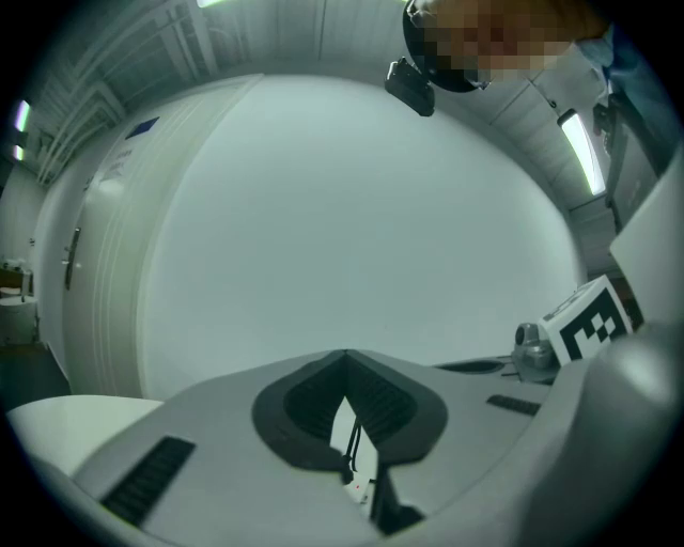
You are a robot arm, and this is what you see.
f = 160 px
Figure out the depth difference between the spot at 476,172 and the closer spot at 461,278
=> by 79mm
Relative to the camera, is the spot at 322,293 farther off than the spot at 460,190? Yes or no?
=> no
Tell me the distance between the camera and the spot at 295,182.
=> 366mm.
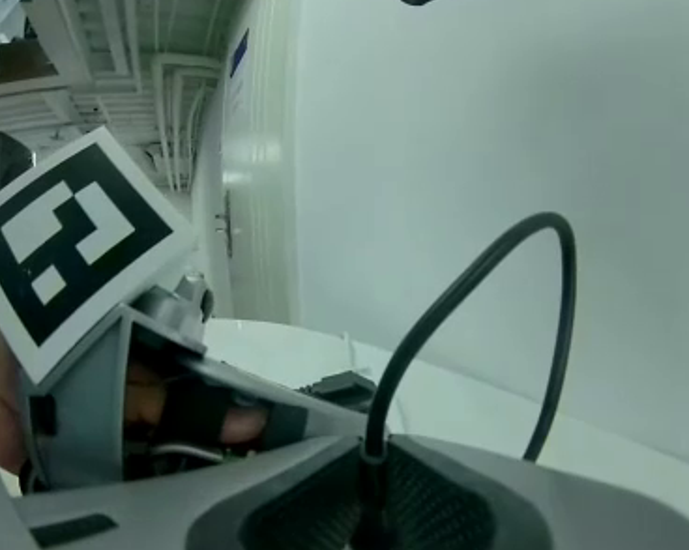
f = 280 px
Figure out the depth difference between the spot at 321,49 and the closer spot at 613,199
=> by 210mm
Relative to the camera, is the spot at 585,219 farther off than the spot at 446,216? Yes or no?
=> no
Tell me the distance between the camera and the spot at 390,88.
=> 282mm.
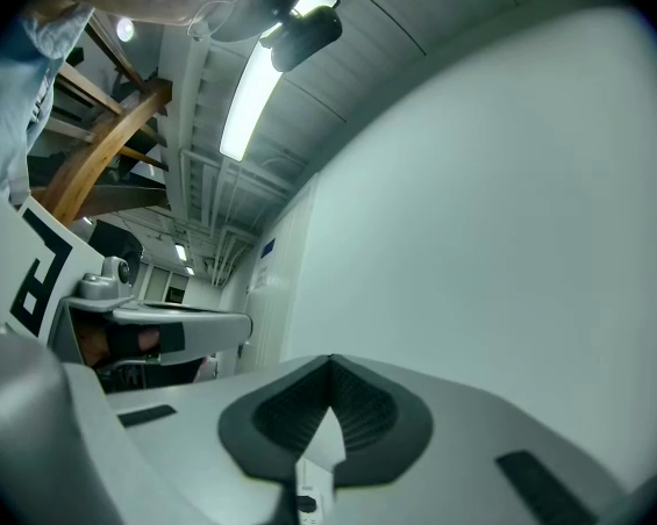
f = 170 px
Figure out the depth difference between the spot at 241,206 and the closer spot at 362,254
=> by 1134mm
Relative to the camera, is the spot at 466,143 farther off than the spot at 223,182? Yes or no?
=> no
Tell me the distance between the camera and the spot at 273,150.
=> 1250mm.
